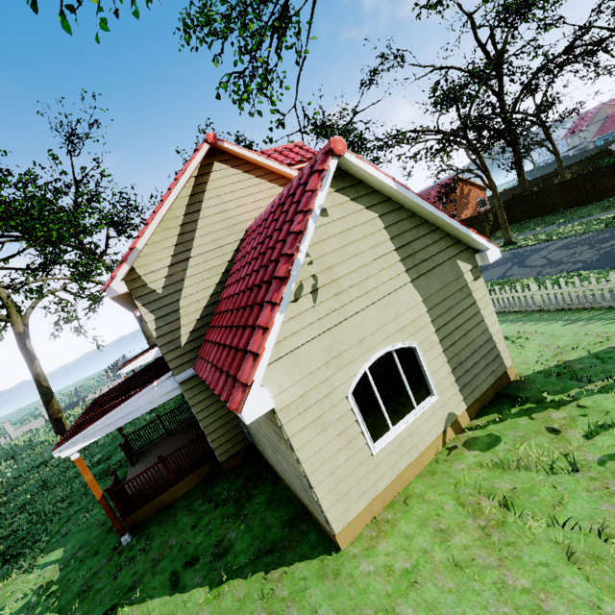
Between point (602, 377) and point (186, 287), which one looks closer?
point (602, 377)

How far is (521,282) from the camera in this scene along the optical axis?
1455cm

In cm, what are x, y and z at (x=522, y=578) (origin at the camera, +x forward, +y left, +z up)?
(400, -280, -353)

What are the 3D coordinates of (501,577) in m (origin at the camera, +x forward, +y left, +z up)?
(4.11, -2.59, -3.61)

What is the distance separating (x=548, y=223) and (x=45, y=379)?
39546 millimetres

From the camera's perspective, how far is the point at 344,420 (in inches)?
219

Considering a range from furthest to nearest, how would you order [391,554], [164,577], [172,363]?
[172,363] → [164,577] → [391,554]

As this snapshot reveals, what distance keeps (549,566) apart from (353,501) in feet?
9.15

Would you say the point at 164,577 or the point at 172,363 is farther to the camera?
the point at 172,363

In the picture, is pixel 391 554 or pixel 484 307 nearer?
pixel 391 554

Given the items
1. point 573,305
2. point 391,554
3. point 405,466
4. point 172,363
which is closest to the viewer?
point 391,554

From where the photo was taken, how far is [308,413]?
5.26 metres

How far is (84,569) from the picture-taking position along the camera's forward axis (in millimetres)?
7828

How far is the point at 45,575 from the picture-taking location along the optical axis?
8414mm

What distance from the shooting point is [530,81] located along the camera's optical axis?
29609mm

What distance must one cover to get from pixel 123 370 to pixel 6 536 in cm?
1063

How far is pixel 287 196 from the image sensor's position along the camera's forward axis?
660cm

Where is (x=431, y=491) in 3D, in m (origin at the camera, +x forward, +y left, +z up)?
(5.78, -2.34, -3.46)

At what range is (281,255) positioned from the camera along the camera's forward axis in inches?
207

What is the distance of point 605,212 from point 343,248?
2362 cm

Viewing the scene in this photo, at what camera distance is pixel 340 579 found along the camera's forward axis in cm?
496

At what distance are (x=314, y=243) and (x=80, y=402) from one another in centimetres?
4118

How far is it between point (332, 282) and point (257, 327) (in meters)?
1.65
